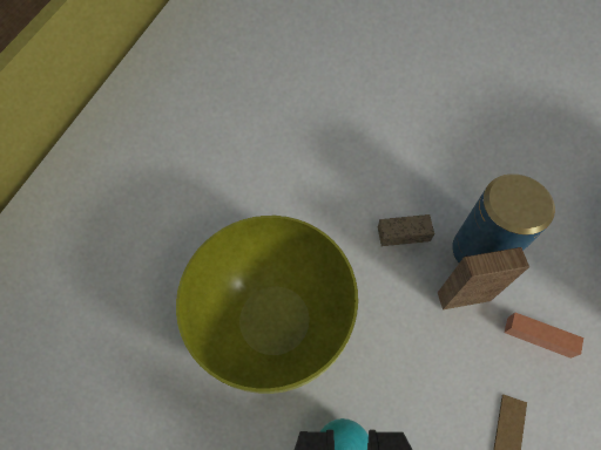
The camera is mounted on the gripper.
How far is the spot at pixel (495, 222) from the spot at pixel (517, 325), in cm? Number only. 13
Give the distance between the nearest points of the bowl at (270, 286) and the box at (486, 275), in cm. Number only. 10
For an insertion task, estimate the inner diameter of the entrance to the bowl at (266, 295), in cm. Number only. 17
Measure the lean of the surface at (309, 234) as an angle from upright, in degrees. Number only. 5
